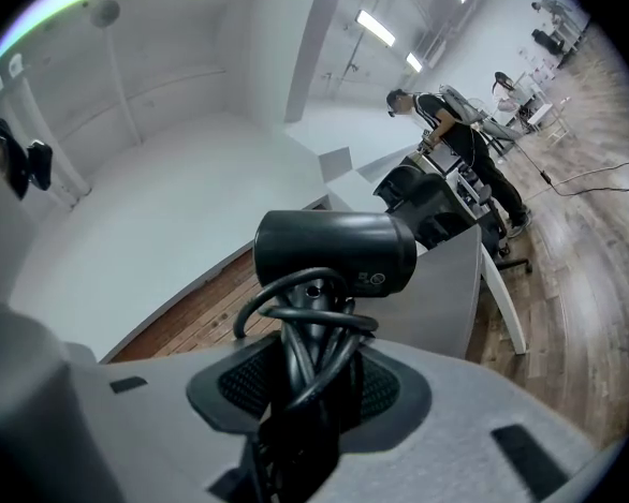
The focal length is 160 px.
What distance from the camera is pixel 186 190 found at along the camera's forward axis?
0.875 meters

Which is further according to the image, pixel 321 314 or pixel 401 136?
pixel 401 136

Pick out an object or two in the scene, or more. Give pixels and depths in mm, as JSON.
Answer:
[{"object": "black hair dryer", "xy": [334, 251], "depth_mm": 108}]

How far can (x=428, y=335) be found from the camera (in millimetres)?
301

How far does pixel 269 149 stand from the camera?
4.052ft

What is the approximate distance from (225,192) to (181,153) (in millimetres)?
655

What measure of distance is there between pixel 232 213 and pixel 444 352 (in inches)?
43.30

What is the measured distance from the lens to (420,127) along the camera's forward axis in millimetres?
3140

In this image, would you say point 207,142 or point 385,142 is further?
point 385,142

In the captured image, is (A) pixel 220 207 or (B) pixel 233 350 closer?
(B) pixel 233 350

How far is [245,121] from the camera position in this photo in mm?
1338

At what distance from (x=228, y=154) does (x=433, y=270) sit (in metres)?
1.518

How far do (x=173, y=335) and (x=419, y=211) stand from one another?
159.0 cm

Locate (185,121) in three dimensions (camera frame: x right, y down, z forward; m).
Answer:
(-1.363, -1.399, 1.149)

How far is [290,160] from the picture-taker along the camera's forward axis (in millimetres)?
1240

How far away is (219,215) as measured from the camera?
0.883m

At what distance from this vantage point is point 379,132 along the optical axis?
206.1cm

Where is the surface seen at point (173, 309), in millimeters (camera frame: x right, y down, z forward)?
(-808, 334, 715)
